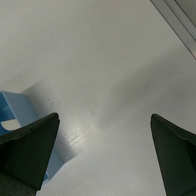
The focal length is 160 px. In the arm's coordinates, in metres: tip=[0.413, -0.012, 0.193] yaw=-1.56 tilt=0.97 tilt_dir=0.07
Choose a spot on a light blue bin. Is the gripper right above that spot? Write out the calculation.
Light blue bin: pixel (0, 110)
Spot straight below the gripper: (115, 114)
Error right in the picture ≈ -0.235 m
Error up in the picture ≈ 0.008 m
Picture right, in the arm's axes = (cos(yaw), sin(yaw)) = (cos(-1.56), sin(-1.56)) = (0.011, -1.000)
Picture up, in the arm's axes = (-sin(yaw), cos(yaw)) = (1.000, 0.011)
Move = error right * picture right + error up * picture up = -0.235 * (0.011, -1.000) + 0.008 * (1.000, 0.011) = (0.005, 0.235) m
Target = tip + move = (0.413, -0.012) + (0.005, 0.235) = (0.418, 0.223) m
Distance to move = sqrt(0.005^2 + 0.235^2) = 0.235 m
Lined up (within 0.02 m)? 0.235 >= 0.02, so no
